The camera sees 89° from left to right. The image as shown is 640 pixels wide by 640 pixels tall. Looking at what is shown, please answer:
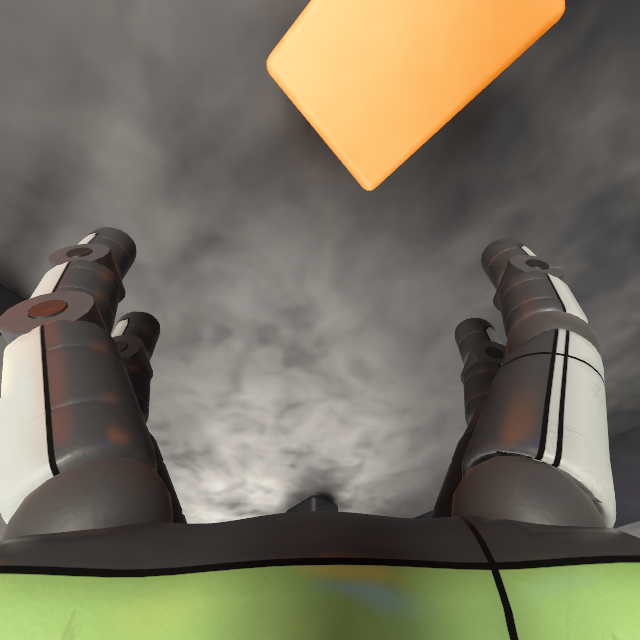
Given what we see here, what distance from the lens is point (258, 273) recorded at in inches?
6.65

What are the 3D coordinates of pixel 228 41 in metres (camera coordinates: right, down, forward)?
(-0.033, -0.100, 0.116)

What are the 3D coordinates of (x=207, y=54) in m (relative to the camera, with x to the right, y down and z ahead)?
(-0.041, -0.097, 0.118)

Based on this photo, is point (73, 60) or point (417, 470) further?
point (417, 470)

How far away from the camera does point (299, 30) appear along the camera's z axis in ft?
0.289

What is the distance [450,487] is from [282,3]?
0.161 metres

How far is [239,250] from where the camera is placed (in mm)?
161

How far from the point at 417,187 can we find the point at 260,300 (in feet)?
0.318

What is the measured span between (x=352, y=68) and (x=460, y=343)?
108 millimetres

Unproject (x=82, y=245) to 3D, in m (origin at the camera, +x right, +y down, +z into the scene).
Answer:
(-0.075, -0.024, 0.102)

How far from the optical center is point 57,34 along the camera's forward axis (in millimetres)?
114

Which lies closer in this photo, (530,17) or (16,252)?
(530,17)

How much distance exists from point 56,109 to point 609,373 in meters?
0.333

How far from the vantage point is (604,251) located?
16.6cm

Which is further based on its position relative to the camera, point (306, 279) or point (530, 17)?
point (306, 279)

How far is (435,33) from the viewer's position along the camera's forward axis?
0.292 ft

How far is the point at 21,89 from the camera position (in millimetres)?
123

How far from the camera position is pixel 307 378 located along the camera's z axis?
213mm

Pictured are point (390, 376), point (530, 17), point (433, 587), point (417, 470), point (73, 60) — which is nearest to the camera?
point (433, 587)

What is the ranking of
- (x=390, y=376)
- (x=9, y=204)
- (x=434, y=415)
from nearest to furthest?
(x=9, y=204), (x=390, y=376), (x=434, y=415)

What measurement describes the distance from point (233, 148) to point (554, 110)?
132 millimetres

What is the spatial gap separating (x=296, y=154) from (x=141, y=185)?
0.070 m

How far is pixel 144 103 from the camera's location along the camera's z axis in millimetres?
126
